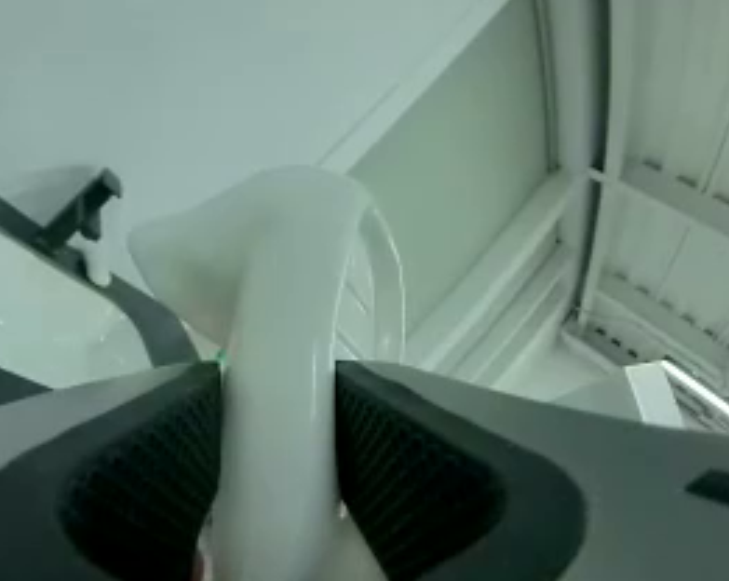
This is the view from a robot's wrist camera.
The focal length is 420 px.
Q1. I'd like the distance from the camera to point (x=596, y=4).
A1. 153 centimetres

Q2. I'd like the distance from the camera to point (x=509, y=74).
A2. 165 centimetres

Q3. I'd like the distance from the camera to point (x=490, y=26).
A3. 138 centimetres

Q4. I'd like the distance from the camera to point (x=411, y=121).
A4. 138 centimetres

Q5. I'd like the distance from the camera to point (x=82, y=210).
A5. 58 centimetres

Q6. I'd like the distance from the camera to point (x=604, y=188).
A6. 260 centimetres

